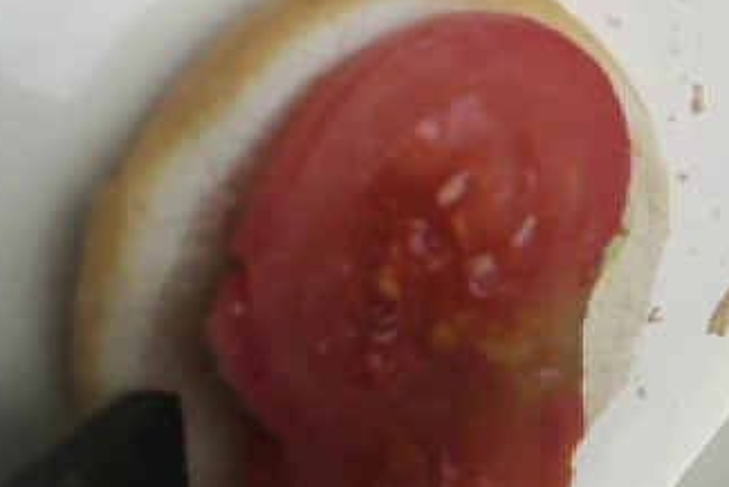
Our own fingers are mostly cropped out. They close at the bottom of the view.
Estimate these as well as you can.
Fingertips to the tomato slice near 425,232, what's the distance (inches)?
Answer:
1.1 inches
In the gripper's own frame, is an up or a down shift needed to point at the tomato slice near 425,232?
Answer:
up
